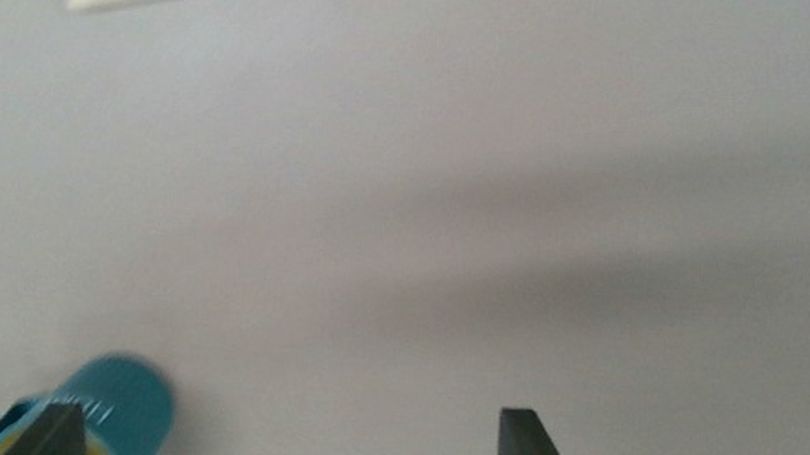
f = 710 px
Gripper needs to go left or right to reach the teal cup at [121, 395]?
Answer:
Left for the teal cup at [121, 395].
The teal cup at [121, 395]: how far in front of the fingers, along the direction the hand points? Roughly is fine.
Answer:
27cm from the fingertips.
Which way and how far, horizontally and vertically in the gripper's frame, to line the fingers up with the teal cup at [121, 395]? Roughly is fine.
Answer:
Move the gripper 13cm left and 12cm down.
